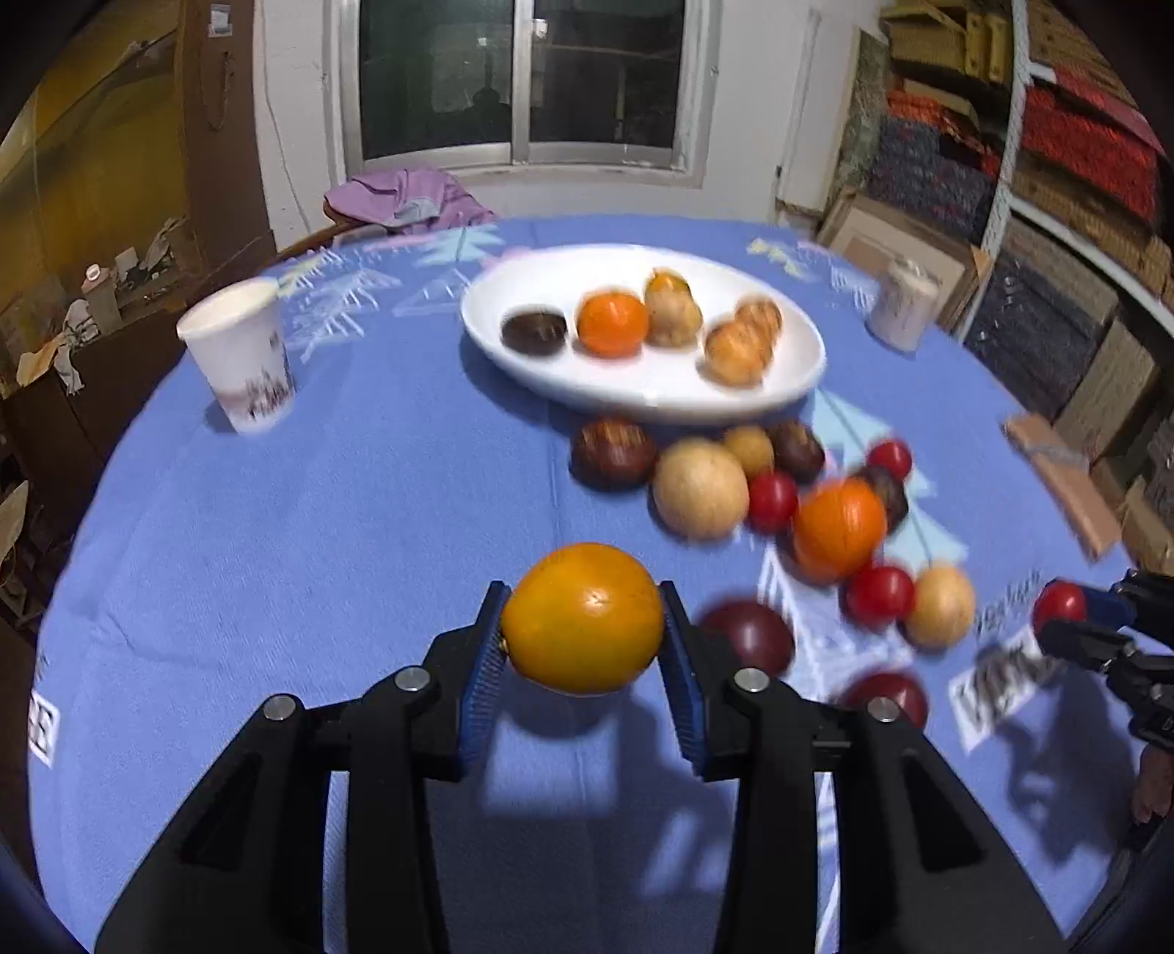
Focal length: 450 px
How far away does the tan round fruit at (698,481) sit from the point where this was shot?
0.187 m
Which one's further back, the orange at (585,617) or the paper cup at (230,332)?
The paper cup
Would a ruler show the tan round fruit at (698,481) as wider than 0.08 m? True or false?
False
